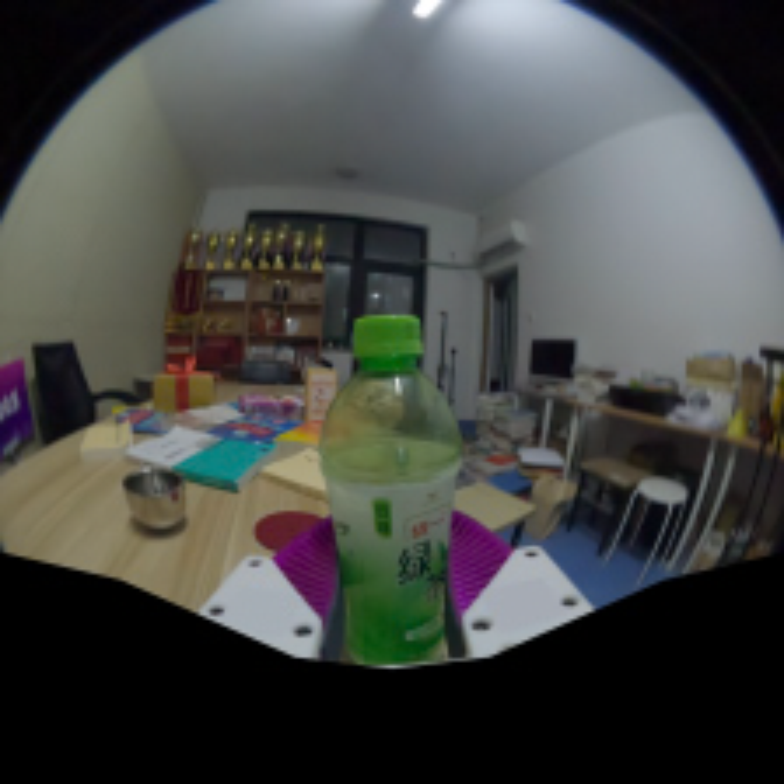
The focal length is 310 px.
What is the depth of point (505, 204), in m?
3.02
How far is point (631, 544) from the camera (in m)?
1.27
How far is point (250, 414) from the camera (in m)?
0.78
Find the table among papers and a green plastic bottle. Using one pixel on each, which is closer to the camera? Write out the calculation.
Table among papers: at (225, 519), depth: about 30.0 cm
Green plastic bottle: at (393, 509), depth: about 9.1 cm
Depths: 9.1 < 30.0
Closer: green plastic bottle
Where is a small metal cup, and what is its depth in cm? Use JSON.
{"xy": [155, 502], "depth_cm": 23.4}
